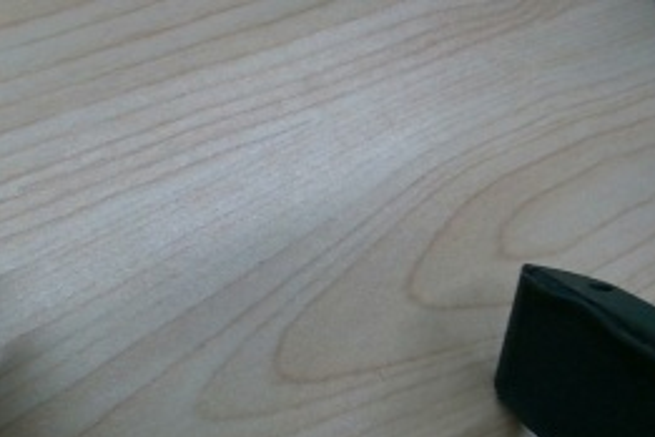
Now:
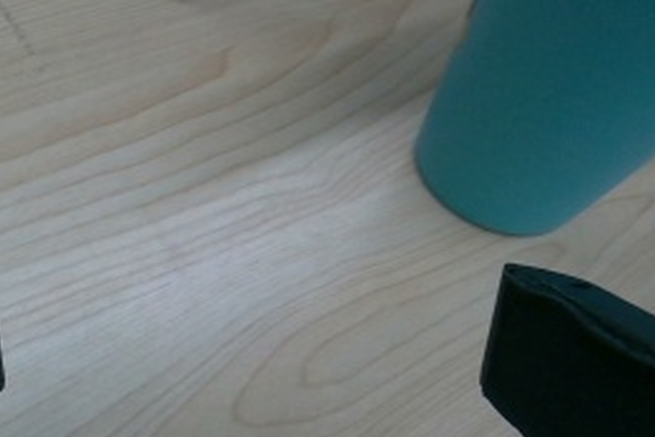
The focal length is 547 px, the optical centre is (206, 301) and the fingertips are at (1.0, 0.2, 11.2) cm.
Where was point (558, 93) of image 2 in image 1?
out of view
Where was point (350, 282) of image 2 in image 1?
[557, 123]
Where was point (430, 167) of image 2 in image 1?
out of view
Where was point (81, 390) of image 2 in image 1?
[197, 256]
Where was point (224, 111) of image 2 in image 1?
out of view
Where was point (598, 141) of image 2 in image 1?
out of view
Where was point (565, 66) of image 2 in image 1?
out of view
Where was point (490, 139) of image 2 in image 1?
out of view
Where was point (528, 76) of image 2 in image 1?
out of view
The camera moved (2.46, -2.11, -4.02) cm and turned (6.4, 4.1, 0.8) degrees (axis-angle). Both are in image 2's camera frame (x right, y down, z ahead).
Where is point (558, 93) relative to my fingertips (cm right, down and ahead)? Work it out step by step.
In image 1: out of view, so can't triangulate
Estimated depth ≈ 14.6 cm
Right of the camera = (x − centre x) × depth / focal length = (558 − 206) × 14.6 / 547 = 9.4 cm
Down from the camera = (y − centre y) × depth / focal length = (93 − 301) × 14.6 / 547 = -5.6 cm
Offset = (right, down, depth) − fingertips = (9.4, -5.6, 14.6) − (1.0, 0.2, 11.2) = (8.4, -5.8, 3.4) cm
Between the fingers? no
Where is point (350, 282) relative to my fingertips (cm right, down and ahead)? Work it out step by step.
In image 1: (557, 123)
Lens distortion: small
With the camera's turn undone = (557, 123) rotated by (-6.4, -4.1, -0.8) degrees = (493, 190)
Parallax in x = 493 − 350 = 143 px
Pixels from centre = 493 − 206 = 287 px
Depth = (focal length × move right − pixels from centre × move ahead) / parallax = (547 × 2.46 − 287 × (-4.02)) / 143 = (1345.62 − (-1153.74)) / 143 = 2499.36 / 143 = 17.5 cm
Right of the camera = (x − centre x) × depth / focal length = (350 − 206) × 17.5 / 547 = 4.6 cm
Down from the camera = (y − centre y) × depth / focal length = (282 − 301) × 17.5 / 547 = -0.6 cm
Offset = (right, down, depth) − fingertips = (4.6, -0.6, 17.5) − (1.0, 0.2, 11.2) = (3.6, -0.8, 6.3) cm
Between the fingers? no
